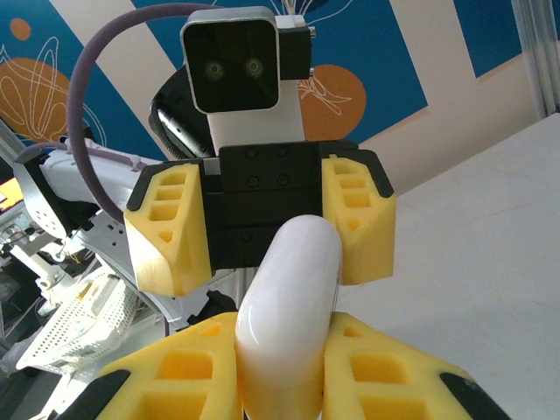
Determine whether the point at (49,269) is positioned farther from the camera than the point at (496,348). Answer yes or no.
yes
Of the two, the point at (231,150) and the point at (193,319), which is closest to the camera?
the point at (231,150)
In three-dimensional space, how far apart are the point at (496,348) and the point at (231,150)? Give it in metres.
about 0.401 m
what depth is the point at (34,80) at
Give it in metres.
about 0.655 m
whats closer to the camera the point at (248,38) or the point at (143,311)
the point at (248,38)
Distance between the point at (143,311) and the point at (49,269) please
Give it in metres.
about 0.566 m
